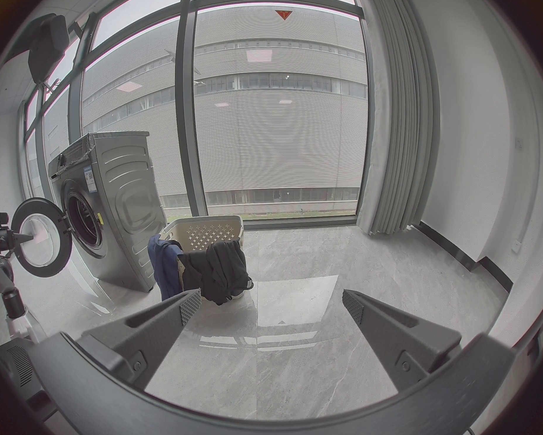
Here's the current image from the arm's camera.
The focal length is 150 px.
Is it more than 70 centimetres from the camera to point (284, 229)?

Yes.

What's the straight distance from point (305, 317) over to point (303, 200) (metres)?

0.949 metres.

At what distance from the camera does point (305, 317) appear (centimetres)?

60.4 centimetres.

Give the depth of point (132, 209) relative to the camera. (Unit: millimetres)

591 millimetres.

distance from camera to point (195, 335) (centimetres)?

50.8 centimetres.

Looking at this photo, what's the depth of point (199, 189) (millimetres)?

1155 millimetres.

